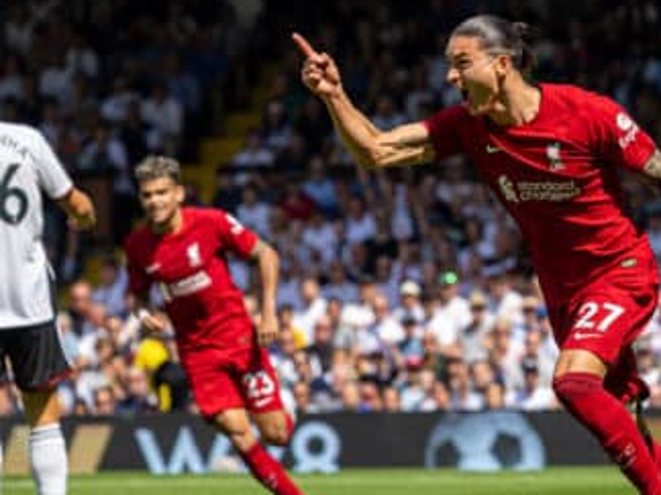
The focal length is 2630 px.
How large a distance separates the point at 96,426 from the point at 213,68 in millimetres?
9516

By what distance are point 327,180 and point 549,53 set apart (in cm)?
331

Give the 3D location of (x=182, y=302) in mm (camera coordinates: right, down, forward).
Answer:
(-930, 346, 16523)

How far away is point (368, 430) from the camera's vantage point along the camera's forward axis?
25.4 metres

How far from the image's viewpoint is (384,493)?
20.3 m

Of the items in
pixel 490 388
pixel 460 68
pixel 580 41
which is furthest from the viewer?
pixel 580 41

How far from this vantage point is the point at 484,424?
989 inches

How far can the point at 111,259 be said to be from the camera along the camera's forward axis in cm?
3027

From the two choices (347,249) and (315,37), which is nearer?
(347,249)

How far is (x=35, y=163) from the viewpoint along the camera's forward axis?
1289cm

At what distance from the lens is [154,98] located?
32.9m

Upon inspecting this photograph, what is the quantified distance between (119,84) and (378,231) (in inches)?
220

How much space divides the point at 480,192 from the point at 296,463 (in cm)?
469

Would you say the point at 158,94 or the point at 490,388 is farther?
the point at 158,94

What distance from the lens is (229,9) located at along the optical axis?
35264mm

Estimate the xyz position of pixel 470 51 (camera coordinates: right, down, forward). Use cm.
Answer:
(53, -75, 1005)

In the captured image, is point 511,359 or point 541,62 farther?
point 541,62

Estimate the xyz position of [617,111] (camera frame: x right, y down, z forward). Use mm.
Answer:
(1098, -523, 10135)

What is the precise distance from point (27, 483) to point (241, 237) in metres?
7.72

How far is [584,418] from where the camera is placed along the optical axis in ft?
32.3

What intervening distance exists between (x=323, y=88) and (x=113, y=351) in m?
17.3

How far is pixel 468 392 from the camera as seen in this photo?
25.7m

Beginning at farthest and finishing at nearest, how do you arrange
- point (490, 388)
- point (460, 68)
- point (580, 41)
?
point (580, 41)
point (490, 388)
point (460, 68)
